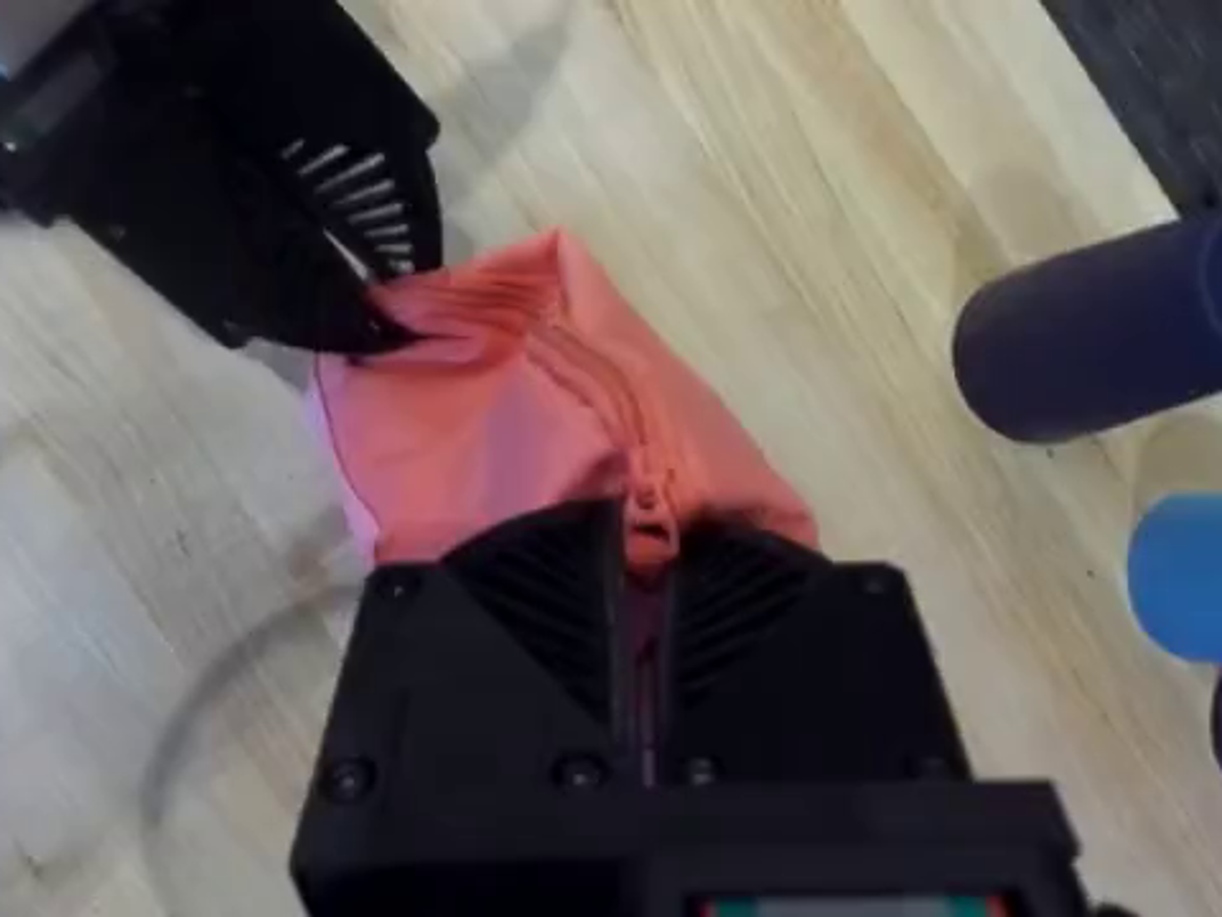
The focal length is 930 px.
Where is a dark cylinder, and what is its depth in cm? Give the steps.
Position in the image: (1154, 319)
Edges: (1118, 239), (1173, 406)
Apparent span = √((1173 − 1118)² + (406 − 239)²) = 176 px
Real span ≈ 6.1 cm
Depth = focal length × real span / apparent span = 930 × 6.1 / 176 = 32.2 cm
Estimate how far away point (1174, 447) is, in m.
0.415
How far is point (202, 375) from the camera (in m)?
0.340
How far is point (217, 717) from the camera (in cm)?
33.0
